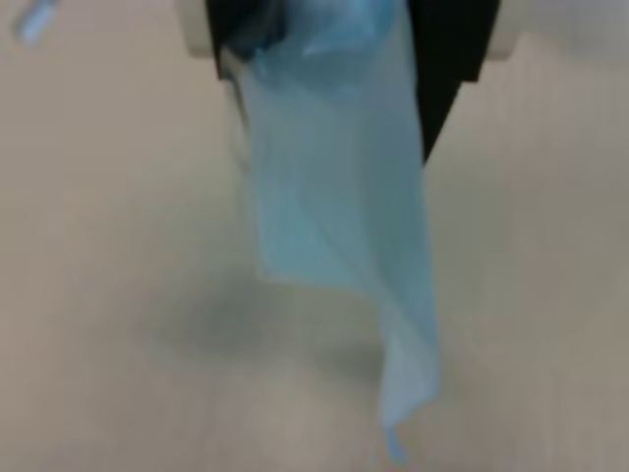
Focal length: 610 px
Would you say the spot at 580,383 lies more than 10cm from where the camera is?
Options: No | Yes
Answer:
Yes
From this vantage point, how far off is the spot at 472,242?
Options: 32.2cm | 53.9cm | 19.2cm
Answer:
19.2cm
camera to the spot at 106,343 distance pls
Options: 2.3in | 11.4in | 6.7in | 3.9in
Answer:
6.7in
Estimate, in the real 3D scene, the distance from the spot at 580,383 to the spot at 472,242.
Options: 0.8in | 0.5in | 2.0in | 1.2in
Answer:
2.0in
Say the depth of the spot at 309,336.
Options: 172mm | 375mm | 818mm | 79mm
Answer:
172mm
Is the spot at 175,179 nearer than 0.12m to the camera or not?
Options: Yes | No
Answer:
No
